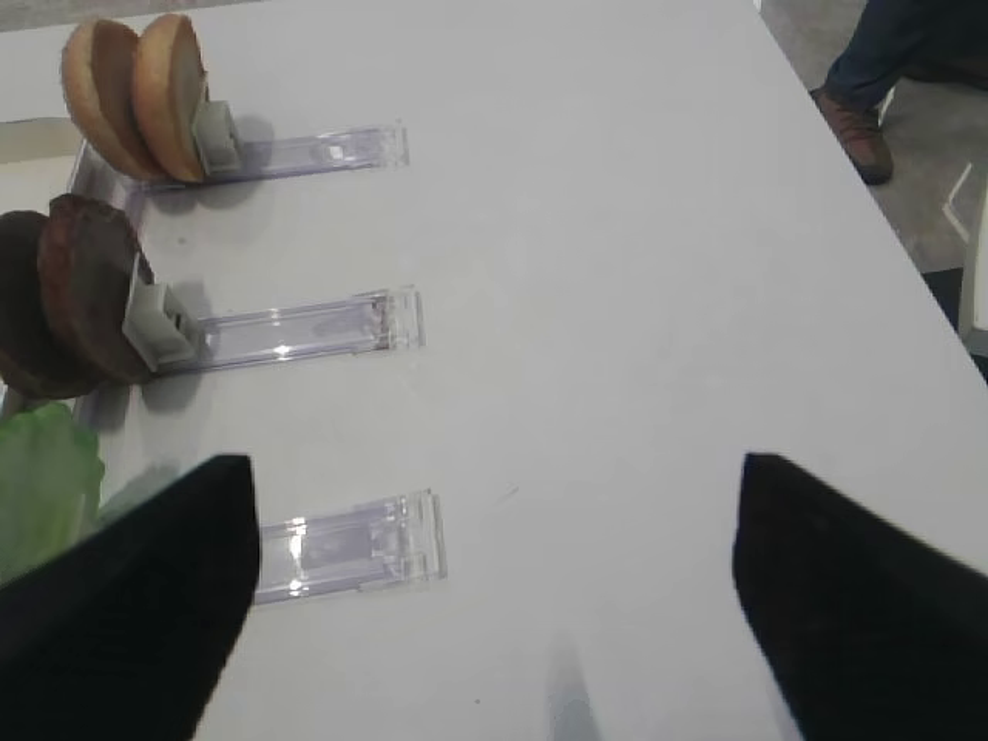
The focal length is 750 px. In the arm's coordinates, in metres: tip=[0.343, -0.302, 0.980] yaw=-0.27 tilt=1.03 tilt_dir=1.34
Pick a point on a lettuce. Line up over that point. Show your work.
Lettuce: at (42, 479)
Going straight down, the gripper lands: below the image
Offset right in the image ≈ -0.176 m
Offset up in the image ≈ 0.077 m
Image right, in the arm's axes = (cos(yaw), sin(yaw)) = (cos(-0.27), sin(-0.27)) = (0.964, -0.267)
Image up, in the arm's axes = (-sin(yaw), cos(yaw)) = (0.267, 0.964)
Move = offset right × image right + offset up × image up = -0.176 × (0.964, -0.267) + 0.077 × (0.267, 0.964) = (-0.149, 0.121) m
Target = tip + move = (0.343, -0.302) + (-0.149, 0.121) = (0.194, -0.181) m
Distance to move = √((-0.149)² + 0.121²) = 0.192 m
Lined up to begin with (within 0.02 m)? 0.192 ≥ 0.02, so no
